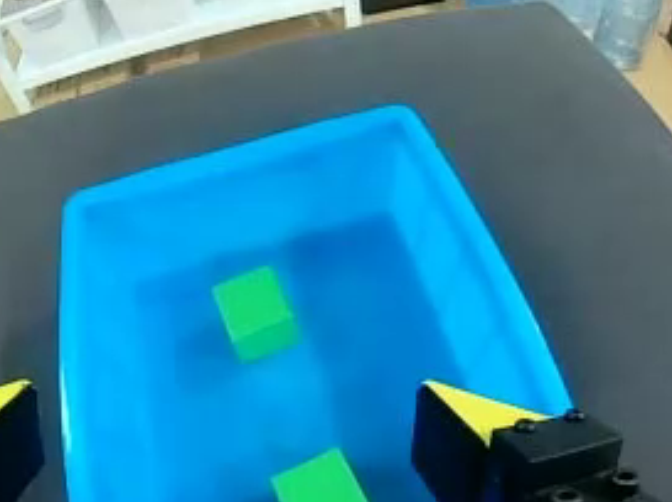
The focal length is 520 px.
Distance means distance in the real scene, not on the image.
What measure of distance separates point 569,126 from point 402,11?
58.54 inches

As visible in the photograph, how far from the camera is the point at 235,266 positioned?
270mm

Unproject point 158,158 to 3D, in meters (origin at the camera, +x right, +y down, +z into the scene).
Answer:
(-0.116, -0.061, 0.327)

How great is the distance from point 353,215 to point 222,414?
12.2cm

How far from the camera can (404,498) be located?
0.679ft

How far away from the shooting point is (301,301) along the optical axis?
259 millimetres

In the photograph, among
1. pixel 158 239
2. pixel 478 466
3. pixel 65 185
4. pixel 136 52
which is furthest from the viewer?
pixel 136 52

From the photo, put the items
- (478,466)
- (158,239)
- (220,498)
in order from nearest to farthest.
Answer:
1. (478,466)
2. (220,498)
3. (158,239)

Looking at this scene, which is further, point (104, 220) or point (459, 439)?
point (104, 220)

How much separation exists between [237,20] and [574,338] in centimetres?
143.3

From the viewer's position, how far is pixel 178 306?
260 millimetres

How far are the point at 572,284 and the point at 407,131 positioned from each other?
12.5 centimetres

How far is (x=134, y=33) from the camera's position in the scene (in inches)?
53.83

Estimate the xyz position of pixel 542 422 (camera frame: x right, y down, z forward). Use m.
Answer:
(0.039, 0.032, 0.087)

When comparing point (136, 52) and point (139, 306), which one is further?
point (136, 52)

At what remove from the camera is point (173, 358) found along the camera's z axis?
0.244 meters

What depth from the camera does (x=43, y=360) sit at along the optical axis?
0.250 metres

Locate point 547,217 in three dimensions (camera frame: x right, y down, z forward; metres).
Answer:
(0.124, -0.017, 0.286)

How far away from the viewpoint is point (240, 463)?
0.217 metres

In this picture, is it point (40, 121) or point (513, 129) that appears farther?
point (40, 121)

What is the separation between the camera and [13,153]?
34.0 centimetres

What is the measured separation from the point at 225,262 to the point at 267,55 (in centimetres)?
19.0

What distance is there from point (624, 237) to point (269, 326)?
210mm
